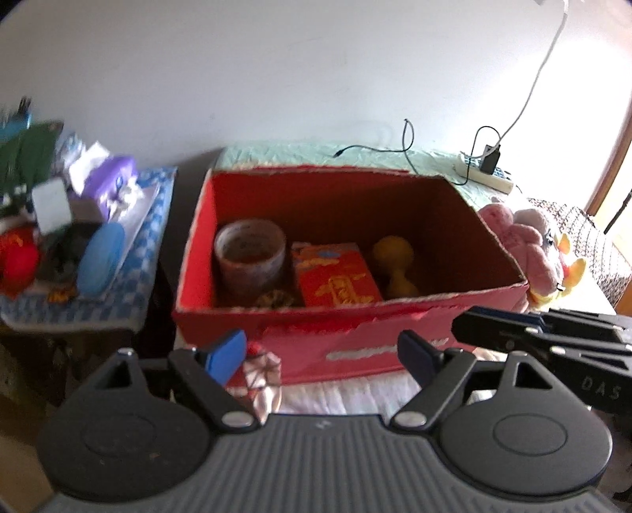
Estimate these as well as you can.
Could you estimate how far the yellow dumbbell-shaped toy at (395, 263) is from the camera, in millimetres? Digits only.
352
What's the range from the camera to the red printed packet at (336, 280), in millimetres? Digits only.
316
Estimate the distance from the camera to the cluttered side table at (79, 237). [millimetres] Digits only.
397
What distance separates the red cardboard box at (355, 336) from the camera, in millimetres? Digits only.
215
